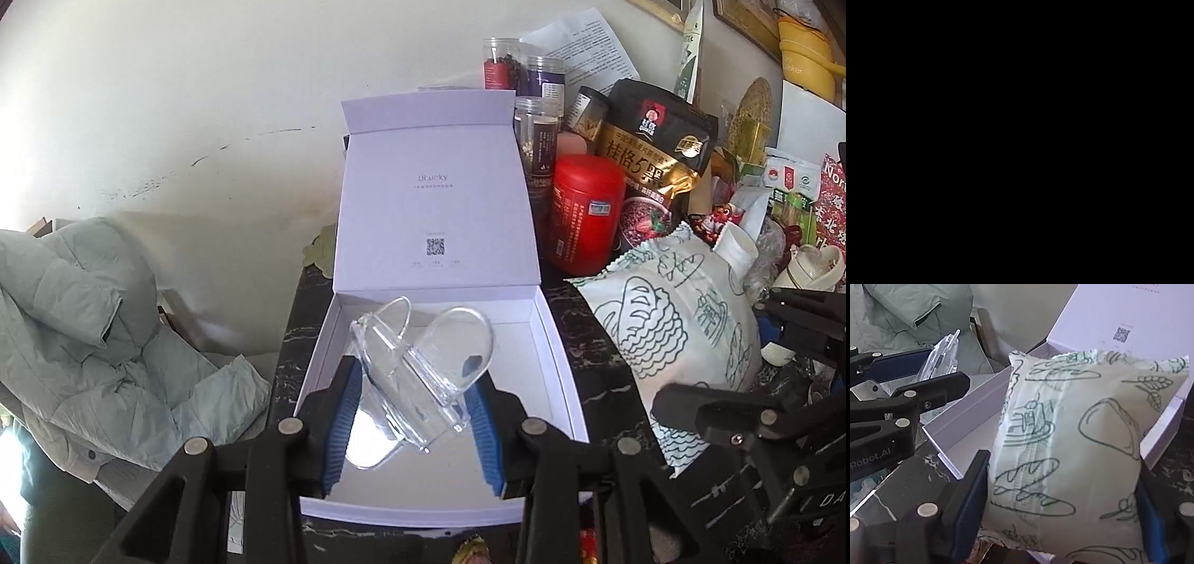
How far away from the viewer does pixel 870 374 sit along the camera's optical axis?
176 mm

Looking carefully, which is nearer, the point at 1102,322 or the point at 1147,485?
the point at 1147,485

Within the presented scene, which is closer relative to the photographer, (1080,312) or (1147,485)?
(1147,485)

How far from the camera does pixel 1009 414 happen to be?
0.107 meters

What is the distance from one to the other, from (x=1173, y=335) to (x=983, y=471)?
0.971 feet

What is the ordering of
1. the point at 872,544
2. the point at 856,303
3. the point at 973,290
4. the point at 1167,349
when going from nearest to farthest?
the point at 872,544
the point at 1167,349
the point at 856,303
the point at 973,290

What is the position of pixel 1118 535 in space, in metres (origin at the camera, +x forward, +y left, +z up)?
(0.084, -0.030, -0.038)

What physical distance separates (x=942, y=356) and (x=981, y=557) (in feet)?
0.652

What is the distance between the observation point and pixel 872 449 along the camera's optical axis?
113 mm

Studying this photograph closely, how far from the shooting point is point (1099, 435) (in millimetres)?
87

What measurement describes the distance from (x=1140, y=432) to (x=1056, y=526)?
0.044 metres

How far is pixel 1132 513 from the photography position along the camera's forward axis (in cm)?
8.4

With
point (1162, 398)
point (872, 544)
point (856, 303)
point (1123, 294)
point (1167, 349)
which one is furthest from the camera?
point (856, 303)

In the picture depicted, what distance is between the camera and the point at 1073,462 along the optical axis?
0.088 metres

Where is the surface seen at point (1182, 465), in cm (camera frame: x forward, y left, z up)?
(28.3, -18.3, -5.5)

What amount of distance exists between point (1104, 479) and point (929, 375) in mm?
152

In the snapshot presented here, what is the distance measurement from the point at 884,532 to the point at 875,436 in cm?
5.2

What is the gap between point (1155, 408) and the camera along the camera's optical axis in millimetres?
93

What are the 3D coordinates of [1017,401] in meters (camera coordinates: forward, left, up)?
(0.107, 0.002, 0.009)

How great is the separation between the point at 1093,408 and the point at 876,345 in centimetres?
74.9

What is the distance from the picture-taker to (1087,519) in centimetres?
8.5

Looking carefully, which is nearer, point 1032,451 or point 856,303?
point 1032,451

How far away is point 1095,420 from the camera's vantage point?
0.290 feet
